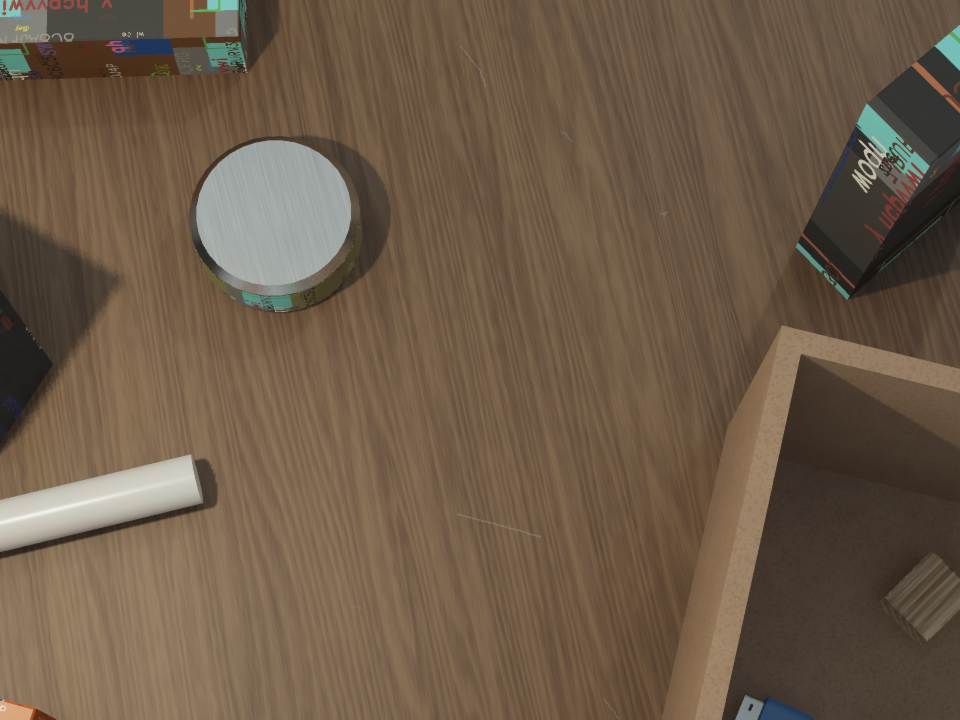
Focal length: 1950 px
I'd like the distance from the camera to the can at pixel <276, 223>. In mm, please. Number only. 967
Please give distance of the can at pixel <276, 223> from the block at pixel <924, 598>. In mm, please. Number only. 364
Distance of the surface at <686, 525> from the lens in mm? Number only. 962
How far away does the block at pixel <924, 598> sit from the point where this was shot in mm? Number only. 931
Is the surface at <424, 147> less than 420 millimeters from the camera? No
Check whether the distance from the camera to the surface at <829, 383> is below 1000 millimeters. Yes
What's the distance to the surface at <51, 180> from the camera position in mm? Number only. 1009
